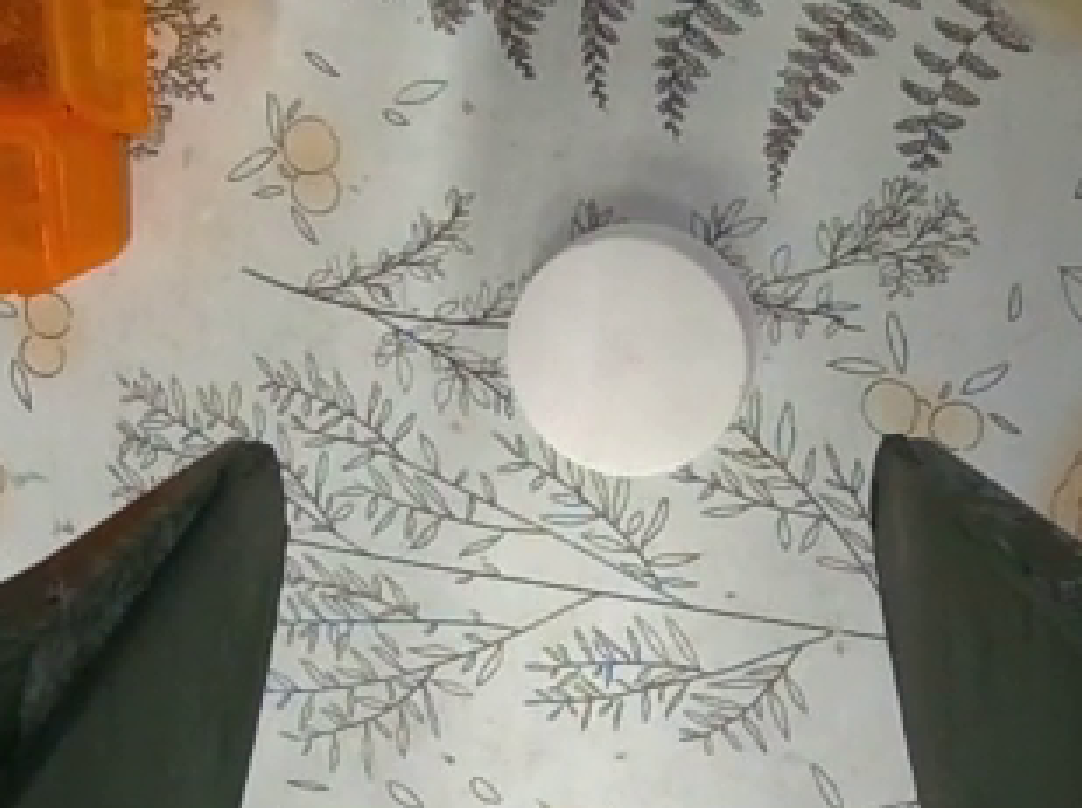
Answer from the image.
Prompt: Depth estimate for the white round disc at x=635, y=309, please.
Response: Depth: 23.7 cm.

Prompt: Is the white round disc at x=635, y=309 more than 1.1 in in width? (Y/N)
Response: Y

